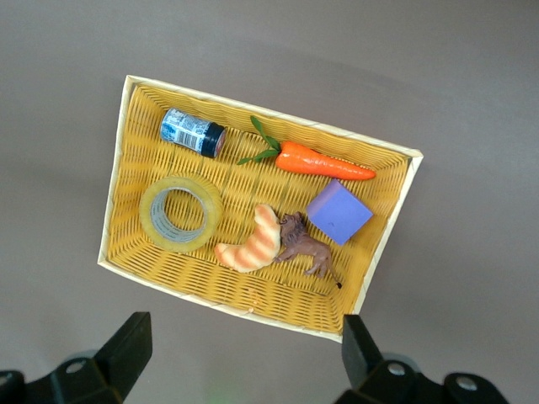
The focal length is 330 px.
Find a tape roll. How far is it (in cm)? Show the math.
Location: (173, 239)
Edges: (172, 176), (191, 250)
Apparent size = sqrt((191 - 172)**2 + (250 - 176)**2) = 76 px
Physical size ~ 10.9 cm
Depth = focal length * physical size / apparent size = 330 * 10.9 / 76 = 47.3 cm
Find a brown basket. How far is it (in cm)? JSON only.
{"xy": [275, 295], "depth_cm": 50.7}
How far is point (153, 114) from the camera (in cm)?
45.8
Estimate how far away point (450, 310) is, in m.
0.515
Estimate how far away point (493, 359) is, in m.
0.528
